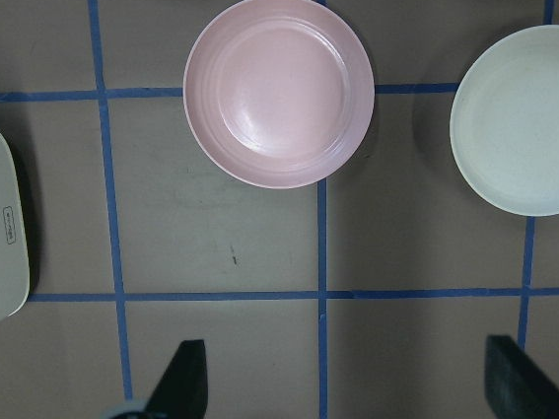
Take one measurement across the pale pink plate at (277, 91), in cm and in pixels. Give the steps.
Real size ≈ 20.4 cm
Edge pixels: (183, 91), (374, 91)
Apparent size = 374 − 183 = 191 px
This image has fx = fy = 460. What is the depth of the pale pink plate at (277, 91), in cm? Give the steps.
Distance from the camera = focal length × real size ÷ apparent size = 460 × 20.4 ÷ 191 = 49.1 cm
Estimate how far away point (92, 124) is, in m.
0.52
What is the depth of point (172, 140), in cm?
52.0
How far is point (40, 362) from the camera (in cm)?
58.1
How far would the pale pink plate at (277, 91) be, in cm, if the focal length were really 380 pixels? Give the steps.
Distance from the camera = focal length × real size ÷ apparent size = 380 × 20.4 ÷ 191 = 40.6 cm
